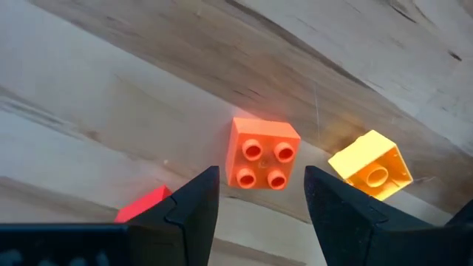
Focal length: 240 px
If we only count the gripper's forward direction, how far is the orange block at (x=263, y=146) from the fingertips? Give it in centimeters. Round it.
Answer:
Approximately 1 cm.
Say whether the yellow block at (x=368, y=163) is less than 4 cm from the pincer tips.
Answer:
No.
